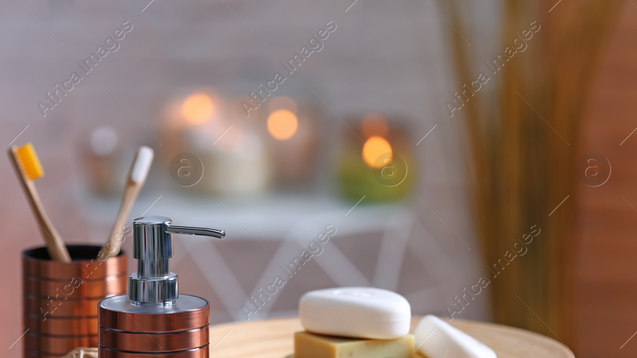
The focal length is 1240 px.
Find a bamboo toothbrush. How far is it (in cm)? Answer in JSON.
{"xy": [27, 181], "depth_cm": 94.0}
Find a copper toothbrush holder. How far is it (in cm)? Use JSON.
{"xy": [64, 305], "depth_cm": 93.9}
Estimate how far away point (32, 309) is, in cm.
95.4
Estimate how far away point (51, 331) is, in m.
0.944
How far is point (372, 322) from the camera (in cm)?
88.9
